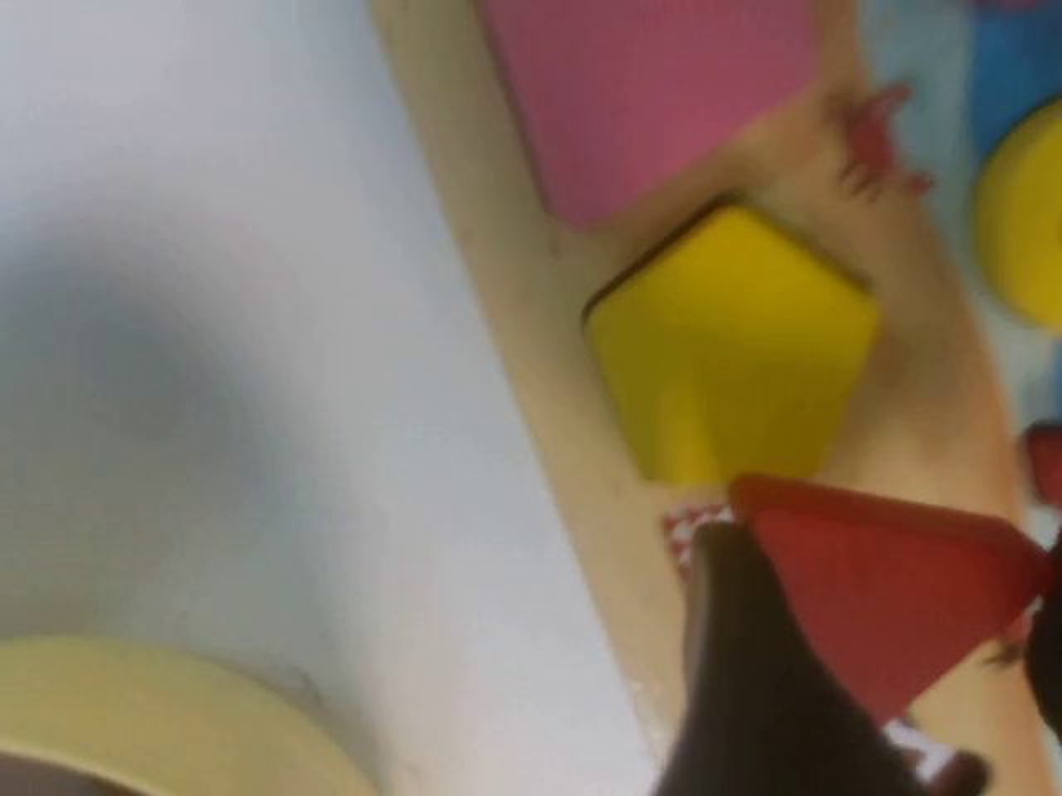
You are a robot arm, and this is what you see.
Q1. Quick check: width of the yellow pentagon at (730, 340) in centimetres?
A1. 4 centimeters

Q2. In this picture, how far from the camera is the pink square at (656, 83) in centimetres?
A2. 13 centimeters

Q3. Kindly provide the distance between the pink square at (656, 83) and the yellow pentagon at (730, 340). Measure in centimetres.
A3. 4 centimeters

